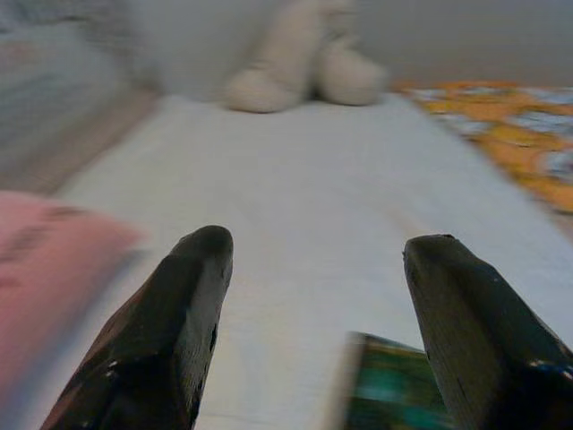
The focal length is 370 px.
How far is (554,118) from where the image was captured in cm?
84.8

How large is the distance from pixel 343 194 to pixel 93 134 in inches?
24.14

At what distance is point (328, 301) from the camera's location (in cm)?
38.9

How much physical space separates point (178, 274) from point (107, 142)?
35.23 inches

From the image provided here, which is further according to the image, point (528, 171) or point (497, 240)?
point (528, 171)

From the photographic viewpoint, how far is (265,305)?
1.269 ft

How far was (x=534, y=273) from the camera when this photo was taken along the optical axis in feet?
1.366

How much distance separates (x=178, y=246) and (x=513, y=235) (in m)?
0.508

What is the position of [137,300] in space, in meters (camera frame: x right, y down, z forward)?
(-0.028, 0.015, 0.066)

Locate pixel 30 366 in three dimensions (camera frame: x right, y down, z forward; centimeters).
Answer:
(-21.8, 12.5, 30.2)

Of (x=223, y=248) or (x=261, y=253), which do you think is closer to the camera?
(x=223, y=248)

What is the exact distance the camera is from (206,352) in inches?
3.05

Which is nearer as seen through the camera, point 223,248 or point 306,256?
point 223,248

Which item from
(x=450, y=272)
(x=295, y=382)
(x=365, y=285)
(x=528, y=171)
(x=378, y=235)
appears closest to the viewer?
(x=450, y=272)

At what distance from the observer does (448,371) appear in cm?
7.7

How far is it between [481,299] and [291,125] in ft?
2.792

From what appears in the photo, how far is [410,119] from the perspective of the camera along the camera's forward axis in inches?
35.53

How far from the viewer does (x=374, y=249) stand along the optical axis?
46.6cm

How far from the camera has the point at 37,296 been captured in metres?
0.291

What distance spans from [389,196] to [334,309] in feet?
0.869

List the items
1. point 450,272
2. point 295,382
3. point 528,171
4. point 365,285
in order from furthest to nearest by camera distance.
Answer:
point 528,171, point 365,285, point 295,382, point 450,272

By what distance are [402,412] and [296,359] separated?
0.097 m

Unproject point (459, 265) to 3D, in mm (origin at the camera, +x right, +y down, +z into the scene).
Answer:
(36, 11, 78)
